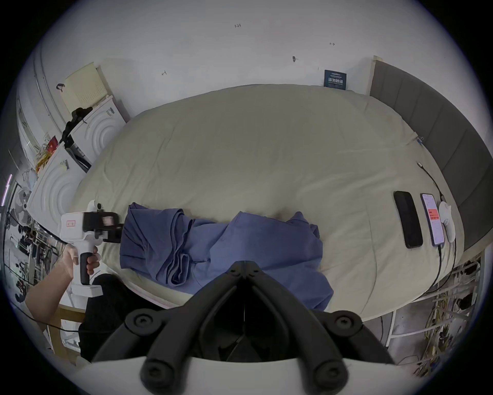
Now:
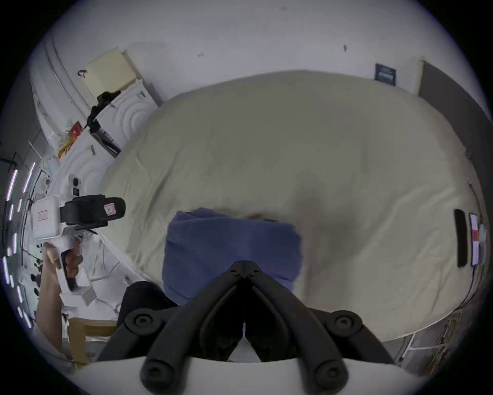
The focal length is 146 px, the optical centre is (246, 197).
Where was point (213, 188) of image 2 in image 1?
[154, 193]
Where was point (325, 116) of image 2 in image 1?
[249, 127]
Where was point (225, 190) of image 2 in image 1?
[160, 194]
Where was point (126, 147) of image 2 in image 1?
[96, 162]
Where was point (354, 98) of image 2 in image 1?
[287, 106]
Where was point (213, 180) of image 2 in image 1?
[154, 187]
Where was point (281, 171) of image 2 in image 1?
[200, 176]
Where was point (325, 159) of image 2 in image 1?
[236, 163]
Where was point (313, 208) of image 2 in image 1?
[218, 201]
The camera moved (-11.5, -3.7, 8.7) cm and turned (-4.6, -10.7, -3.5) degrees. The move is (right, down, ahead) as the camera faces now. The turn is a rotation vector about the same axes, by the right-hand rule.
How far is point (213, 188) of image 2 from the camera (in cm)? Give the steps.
Match in image 1: (154, 193)
Lens distortion: too large to triangulate
Depth by eye ≈ 30.7 cm
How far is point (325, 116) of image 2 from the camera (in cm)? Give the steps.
Match in image 1: (249, 127)
Lens distortion: too large to triangulate
Depth by eye ≈ 33.5 cm
